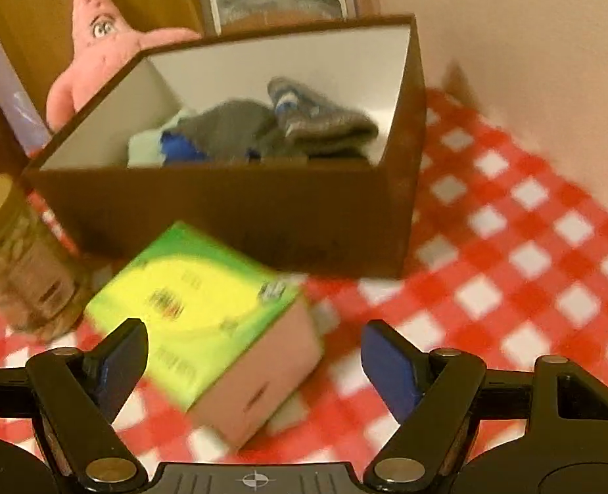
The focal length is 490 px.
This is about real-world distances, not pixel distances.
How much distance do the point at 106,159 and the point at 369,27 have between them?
0.32m

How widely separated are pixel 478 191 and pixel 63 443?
0.42 metres

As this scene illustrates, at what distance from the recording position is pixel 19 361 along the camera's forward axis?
40.7cm

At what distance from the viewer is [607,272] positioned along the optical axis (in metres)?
0.33

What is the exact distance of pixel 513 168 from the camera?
0.43 meters

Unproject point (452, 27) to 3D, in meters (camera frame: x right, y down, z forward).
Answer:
(0.165, -0.232, 0.476)

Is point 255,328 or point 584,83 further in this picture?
point 584,83

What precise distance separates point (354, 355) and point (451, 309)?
0.258ft

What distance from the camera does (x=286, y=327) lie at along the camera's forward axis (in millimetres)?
293

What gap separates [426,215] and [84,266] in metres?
0.34

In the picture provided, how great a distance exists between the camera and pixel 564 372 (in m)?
0.09

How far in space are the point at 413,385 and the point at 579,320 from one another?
27.0 cm

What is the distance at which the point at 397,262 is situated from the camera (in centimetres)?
36.2

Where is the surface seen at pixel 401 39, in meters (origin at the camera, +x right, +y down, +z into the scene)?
(0.103, -0.210, 0.466)

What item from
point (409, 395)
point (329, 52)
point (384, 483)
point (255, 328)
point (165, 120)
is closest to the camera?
point (384, 483)

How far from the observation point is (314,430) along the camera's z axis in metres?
0.31

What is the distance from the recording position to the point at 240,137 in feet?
1.62

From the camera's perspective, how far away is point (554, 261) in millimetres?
353

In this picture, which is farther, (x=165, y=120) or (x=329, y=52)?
(x=165, y=120)

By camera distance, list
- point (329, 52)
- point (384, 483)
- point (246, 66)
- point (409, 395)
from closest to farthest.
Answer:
point (384, 483)
point (409, 395)
point (329, 52)
point (246, 66)

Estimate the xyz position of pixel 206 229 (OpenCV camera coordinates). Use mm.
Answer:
(-78, -14, 392)

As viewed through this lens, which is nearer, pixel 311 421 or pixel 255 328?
pixel 255 328

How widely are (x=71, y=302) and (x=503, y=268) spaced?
37.7cm
